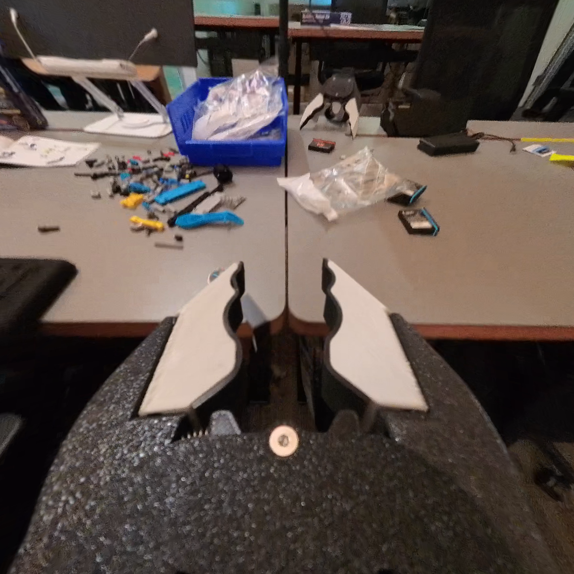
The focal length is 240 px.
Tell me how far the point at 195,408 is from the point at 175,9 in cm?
69.3

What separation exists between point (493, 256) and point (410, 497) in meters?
0.40

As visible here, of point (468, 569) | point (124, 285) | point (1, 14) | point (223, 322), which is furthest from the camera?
point (1, 14)

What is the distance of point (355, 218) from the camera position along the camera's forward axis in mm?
386

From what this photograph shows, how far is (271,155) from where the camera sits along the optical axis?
0.47 m

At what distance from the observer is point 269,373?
0.93m

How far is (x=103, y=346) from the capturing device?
1.008ft

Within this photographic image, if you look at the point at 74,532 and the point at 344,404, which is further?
the point at 344,404

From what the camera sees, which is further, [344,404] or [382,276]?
[382,276]

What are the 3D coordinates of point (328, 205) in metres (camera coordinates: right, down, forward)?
(0.064, -0.124, 0.367)

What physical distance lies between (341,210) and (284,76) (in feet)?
1.80

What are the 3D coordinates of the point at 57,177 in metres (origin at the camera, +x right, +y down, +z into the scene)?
(-0.434, -0.207, 0.456)

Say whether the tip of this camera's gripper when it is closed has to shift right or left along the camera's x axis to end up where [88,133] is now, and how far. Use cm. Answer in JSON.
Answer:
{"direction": "left", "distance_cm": 50.7}

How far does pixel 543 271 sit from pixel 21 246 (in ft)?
2.27

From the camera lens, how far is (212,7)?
7.200 ft

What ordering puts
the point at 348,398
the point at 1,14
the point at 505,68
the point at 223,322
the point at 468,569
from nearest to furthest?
the point at 468,569, the point at 348,398, the point at 223,322, the point at 1,14, the point at 505,68

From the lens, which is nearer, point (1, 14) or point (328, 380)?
point (328, 380)

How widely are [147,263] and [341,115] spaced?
2.189 ft

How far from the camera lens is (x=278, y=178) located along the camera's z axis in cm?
45.4

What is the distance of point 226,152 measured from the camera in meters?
0.47

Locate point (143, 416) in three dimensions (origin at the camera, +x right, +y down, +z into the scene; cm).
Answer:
(-3.6, 3.2, 6.0)

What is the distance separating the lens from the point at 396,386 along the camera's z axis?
0.218 feet

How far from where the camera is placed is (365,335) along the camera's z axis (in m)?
0.08

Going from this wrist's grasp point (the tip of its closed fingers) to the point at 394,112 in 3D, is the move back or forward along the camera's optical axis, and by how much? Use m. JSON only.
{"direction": "forward", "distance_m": 0.510}

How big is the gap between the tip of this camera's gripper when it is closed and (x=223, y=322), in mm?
73

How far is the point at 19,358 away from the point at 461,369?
1.887 ft

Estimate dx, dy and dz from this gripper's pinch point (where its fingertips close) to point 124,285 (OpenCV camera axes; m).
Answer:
(-0.189, 0.013, 0.129)
